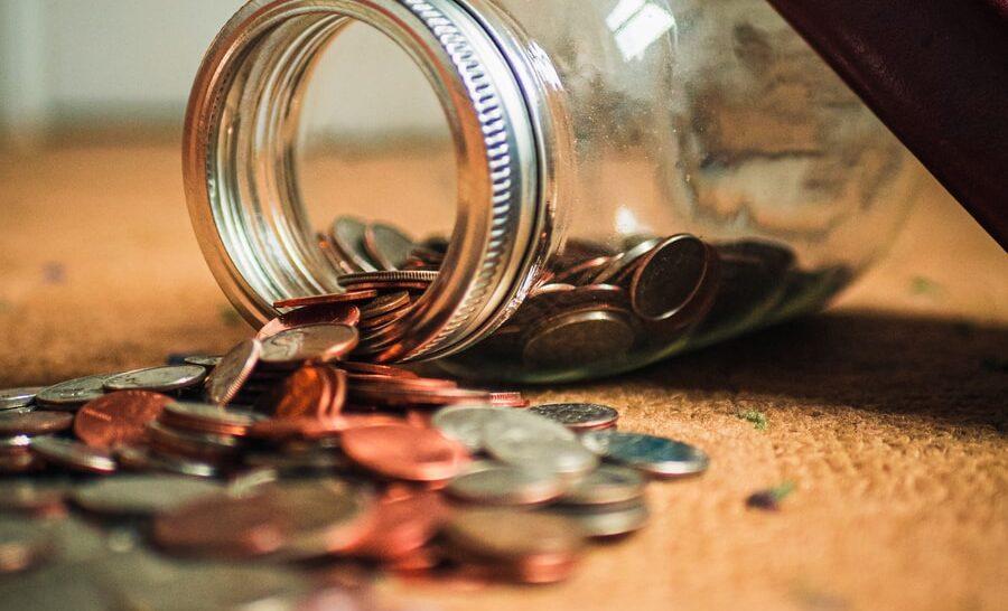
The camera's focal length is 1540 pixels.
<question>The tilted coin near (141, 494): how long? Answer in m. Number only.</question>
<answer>0.022</answer>
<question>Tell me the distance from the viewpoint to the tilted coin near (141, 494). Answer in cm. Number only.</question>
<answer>22.2</answer>
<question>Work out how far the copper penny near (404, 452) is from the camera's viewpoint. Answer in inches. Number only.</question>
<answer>9.0</answer>
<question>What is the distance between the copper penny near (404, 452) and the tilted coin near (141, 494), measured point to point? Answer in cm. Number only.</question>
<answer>3.9</answer>
